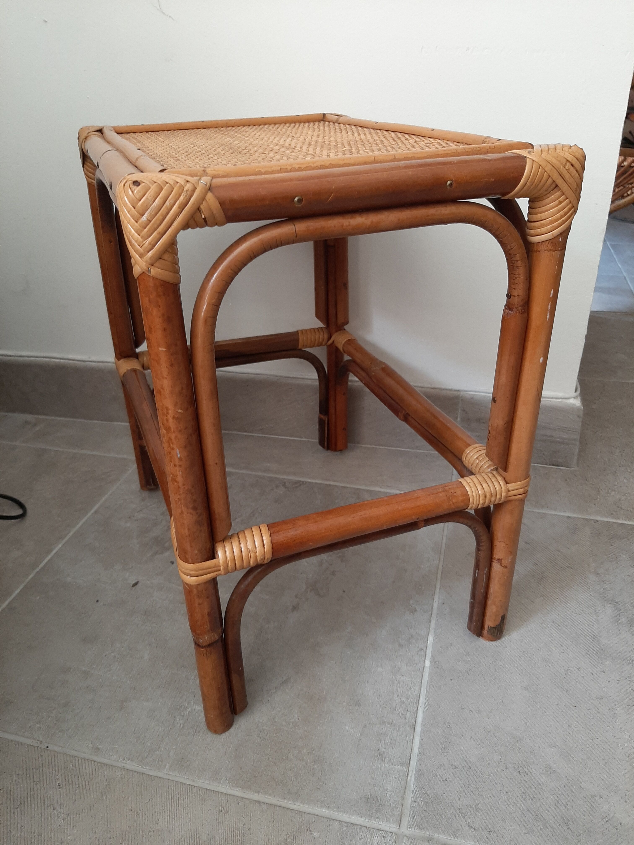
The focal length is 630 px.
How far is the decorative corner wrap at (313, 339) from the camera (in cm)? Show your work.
Edges: (298, 339), (329, 335)
Physical size ~ 4.5 cm
Apparent size = sqrt((329 - 298)**2 + (339 - 335)**2) = 31 px
Depth = focal length * physical size / apparent size = 630 * 4.5 / 31 = 91.5 cm
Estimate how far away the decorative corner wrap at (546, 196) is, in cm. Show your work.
Edges: (545, 144), (545, 241)
Physical size ~ 7.0 cm
Apparent size = 241 - 144 = 97 px
Depth = focal length * physical size / apparent size = 630 * 7.0 / 97 = 45.5 cm
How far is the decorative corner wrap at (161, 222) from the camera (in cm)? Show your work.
Edges: (171, 174), (171, 283)
Physical size ~ 6.5 cm
Apparent size = 283 - 174 = 109 px
Depth = focal length * physical size / apparent size = 630 * 6.5 / 109 = 37.6 cm
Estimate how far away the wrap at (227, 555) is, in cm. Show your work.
Edges: (173, 550), (272, 550)
Physical size ~ 7.8 cm
Apparent size = 272 - 173 = 99 px
Depth = focal length * physical size / apparent size = 630 * 7.8 / 99 = 49.6 cm
